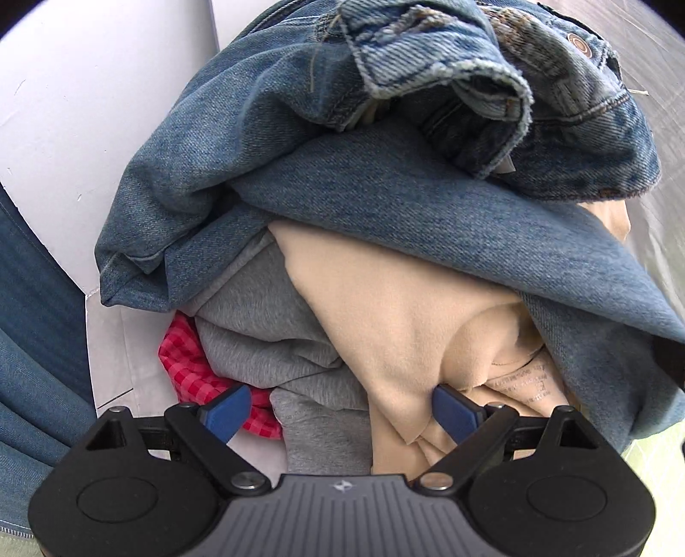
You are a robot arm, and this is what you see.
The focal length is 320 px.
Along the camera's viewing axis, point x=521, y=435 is 7.9 centimeters out.
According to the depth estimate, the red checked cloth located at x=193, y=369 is 21.5 centimeters from the camera.
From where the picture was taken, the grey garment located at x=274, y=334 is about 18.7 centimeters away.
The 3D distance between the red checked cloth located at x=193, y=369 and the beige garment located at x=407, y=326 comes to 16.8 centimeters.
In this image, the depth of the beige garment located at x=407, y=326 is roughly 12.3 centimeters.
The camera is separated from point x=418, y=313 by 12.2 centimeters.
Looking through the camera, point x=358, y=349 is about 13.0 centimeters away.
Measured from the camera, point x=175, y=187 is 14.9 centimeters away.
